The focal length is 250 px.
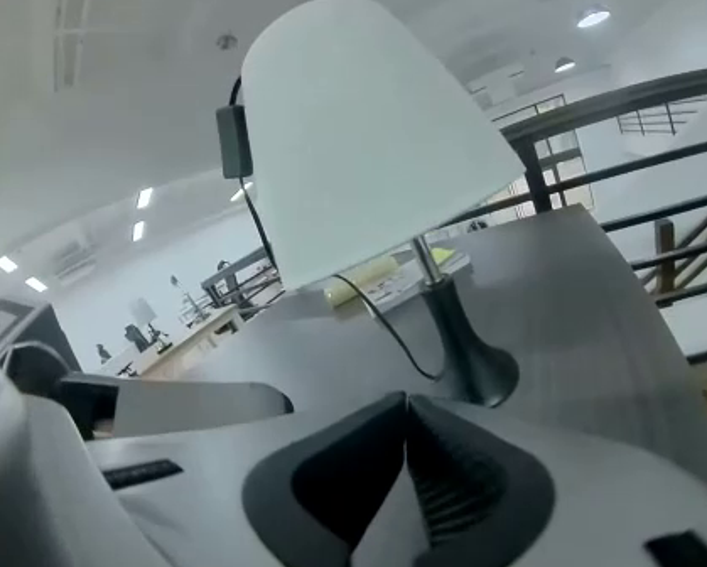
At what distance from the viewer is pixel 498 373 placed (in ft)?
0.739

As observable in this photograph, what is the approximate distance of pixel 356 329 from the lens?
53.3 cm

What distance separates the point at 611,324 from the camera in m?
0.192

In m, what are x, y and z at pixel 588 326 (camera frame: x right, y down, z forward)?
(0.263, 0.057, 0.214)

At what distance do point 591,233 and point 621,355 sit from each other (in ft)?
1.065

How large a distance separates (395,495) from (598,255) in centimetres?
44.0

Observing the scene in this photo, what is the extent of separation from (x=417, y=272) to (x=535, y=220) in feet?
1.178

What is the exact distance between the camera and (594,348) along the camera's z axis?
18.8cm

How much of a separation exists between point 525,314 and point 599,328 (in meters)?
0.104

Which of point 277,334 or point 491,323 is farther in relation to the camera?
point 277,334

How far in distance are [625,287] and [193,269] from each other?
509.3cm

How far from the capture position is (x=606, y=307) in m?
0.212

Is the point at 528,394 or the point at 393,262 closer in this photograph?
the point at 528,394

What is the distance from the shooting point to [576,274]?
29.4 cm

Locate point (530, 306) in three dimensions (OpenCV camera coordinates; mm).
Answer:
(247, 37, 304)

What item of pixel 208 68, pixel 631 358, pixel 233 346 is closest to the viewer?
pixel 631 358

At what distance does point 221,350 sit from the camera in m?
0.900

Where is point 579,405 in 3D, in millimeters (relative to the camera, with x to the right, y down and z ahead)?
(189, 115, 158)

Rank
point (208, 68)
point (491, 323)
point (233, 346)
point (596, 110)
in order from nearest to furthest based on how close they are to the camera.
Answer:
point (491, 323), point (596, 110), point (233, 346), point (208, 68)

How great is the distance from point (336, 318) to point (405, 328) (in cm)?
24.7

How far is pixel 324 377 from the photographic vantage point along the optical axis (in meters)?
0.436

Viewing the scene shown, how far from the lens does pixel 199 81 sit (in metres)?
2.303

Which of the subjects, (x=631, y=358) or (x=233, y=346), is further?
(x=233, y=346)
